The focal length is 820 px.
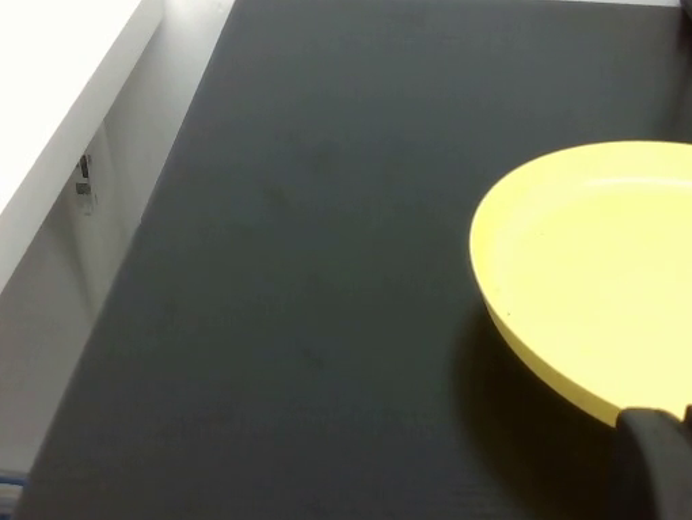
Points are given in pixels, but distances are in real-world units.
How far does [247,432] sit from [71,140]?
261 mm

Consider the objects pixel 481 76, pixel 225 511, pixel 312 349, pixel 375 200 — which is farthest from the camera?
pixel 481 76

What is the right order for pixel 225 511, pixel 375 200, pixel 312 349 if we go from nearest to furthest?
pixel 225 511 → pixel 312 349 → pixel 375 200

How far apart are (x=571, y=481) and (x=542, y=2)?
0.428 m

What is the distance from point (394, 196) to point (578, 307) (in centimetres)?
11.8

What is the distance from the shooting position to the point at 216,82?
511mm

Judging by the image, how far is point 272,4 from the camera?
60.5 centimetres

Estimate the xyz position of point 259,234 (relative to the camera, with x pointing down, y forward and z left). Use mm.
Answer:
(-12, 392, 41)

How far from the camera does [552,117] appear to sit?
483 millimetres

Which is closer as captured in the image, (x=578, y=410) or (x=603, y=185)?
(x=578, y=410)

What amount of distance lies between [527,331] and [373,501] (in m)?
0.090

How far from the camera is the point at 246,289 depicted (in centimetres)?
36.1

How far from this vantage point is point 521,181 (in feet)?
1.184

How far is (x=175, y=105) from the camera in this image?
2.334 ft

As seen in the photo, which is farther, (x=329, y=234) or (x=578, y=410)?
(x=329, y=234)

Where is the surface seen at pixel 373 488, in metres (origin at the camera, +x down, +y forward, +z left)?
(0.079, 0.283, -0.010)

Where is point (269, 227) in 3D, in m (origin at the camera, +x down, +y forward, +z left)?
(-0.016, 0.396, 0.037)

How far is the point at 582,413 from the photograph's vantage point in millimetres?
311

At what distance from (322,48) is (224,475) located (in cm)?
34.1

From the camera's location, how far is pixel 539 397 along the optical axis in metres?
0.316

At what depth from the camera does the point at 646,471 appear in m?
0.094

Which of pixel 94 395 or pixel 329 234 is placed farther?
pixel 329 234

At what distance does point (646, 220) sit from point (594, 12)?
0.915 ft
